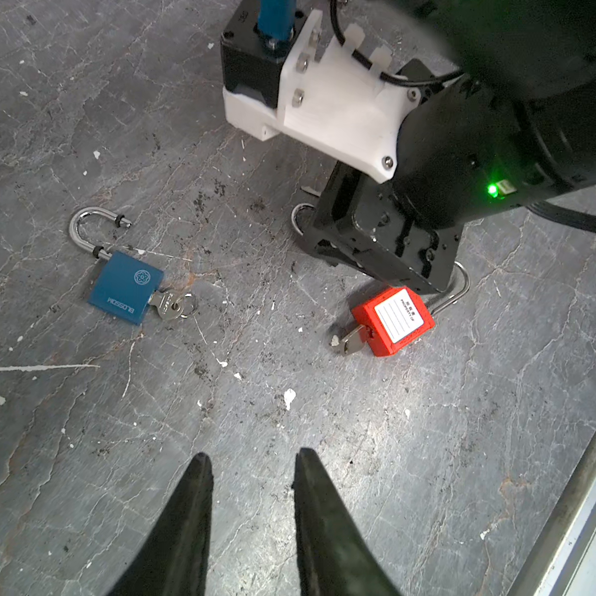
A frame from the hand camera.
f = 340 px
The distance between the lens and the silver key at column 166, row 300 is 22.6 cm.
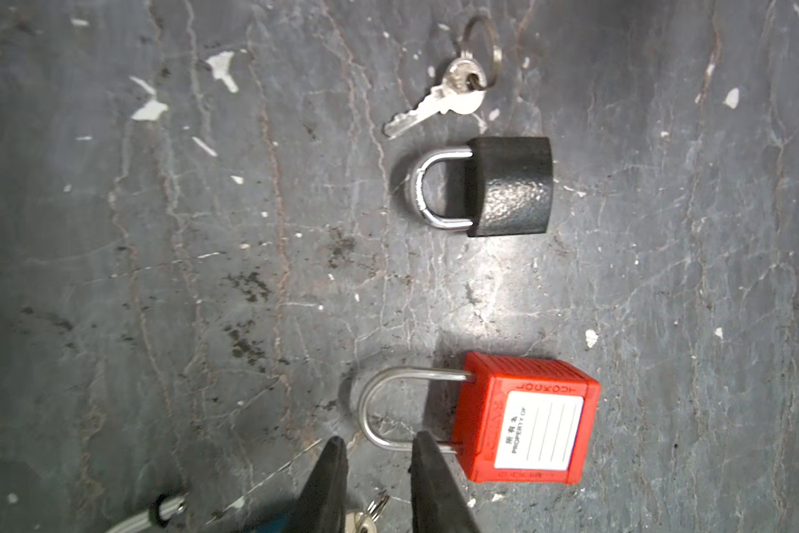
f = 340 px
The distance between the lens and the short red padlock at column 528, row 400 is 12.0 cm.
